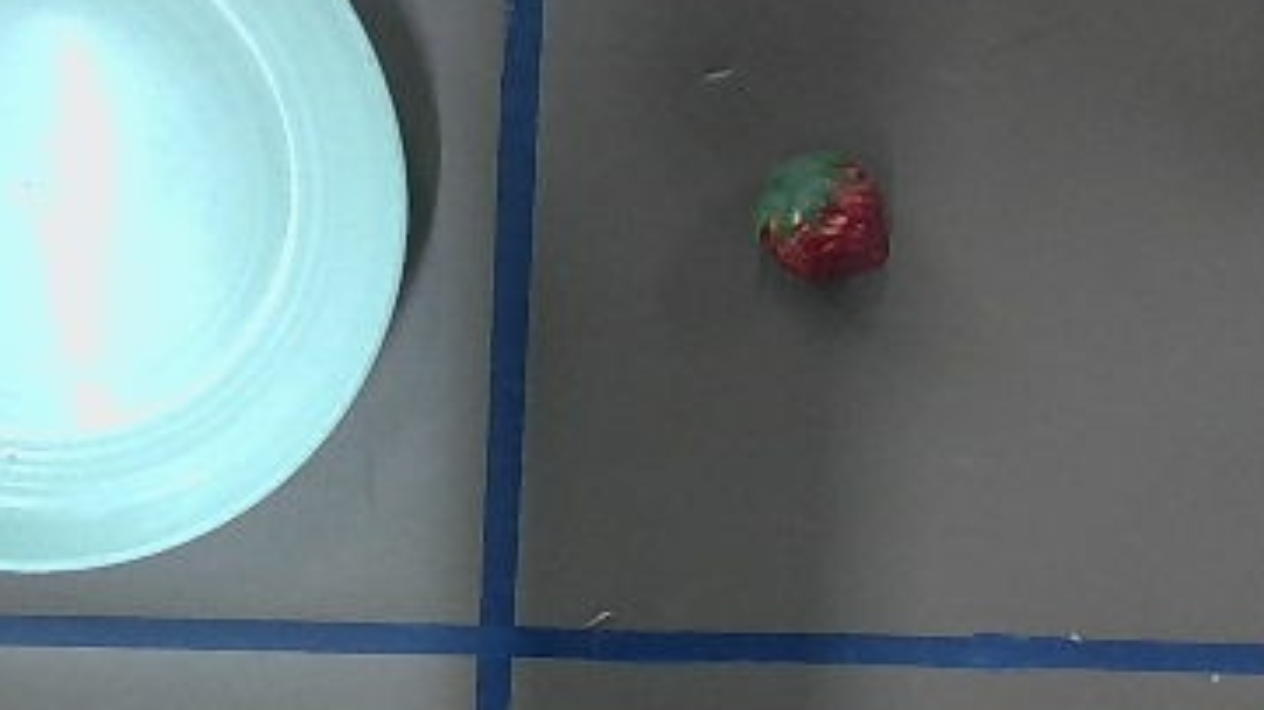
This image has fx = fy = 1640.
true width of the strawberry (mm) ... 32
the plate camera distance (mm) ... 421
